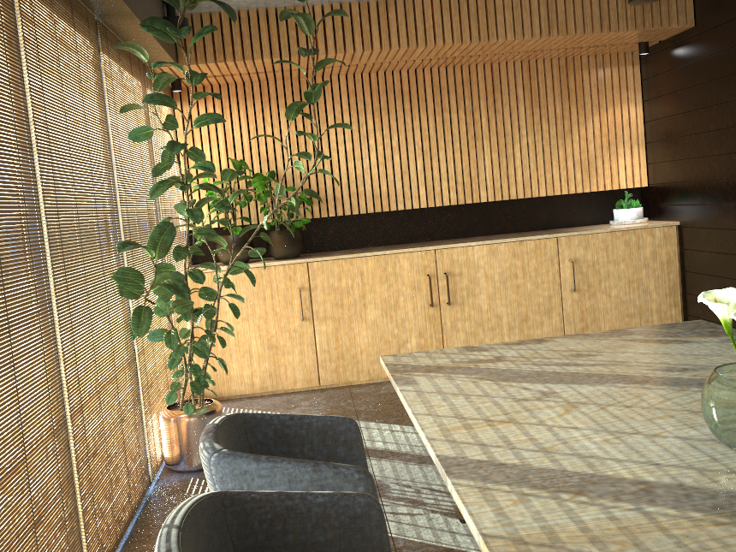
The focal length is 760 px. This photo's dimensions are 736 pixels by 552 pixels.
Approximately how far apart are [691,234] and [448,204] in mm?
2389

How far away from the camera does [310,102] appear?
16.6 ft

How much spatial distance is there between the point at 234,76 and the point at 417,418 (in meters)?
5.19

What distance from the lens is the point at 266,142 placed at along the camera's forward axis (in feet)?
25.9

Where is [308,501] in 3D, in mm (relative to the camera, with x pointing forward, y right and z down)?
(2385, -185, 704)

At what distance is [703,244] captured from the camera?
7.13 metres

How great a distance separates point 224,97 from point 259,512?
594 centimetres

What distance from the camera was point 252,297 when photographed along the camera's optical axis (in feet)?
23.7

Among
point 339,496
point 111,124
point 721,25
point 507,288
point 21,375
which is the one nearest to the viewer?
point 339,496

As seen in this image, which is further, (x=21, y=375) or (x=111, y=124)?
(x=111, y=124)

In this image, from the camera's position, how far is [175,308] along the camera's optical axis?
196 inches

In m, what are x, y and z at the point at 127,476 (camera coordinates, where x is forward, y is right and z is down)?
(4.47, -1.40, 1.17)

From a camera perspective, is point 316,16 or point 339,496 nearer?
point 339,496

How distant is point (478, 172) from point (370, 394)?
2636 mm

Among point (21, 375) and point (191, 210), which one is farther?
point (191, 210)

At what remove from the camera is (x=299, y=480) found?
268 cm

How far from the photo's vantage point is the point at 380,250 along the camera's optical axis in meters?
7.45

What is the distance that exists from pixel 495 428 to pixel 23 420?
5.94 feet

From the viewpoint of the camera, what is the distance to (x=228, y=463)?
2679 millimetres

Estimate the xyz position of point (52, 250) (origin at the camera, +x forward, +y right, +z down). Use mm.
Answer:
(3499, -1453, -119)

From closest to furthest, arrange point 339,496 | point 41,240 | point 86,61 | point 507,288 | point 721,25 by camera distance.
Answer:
point 339,496, point 41,240, point 86,61, point 721,25, point 507,288

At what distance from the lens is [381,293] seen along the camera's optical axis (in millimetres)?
7321

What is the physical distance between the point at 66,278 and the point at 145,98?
1311mm
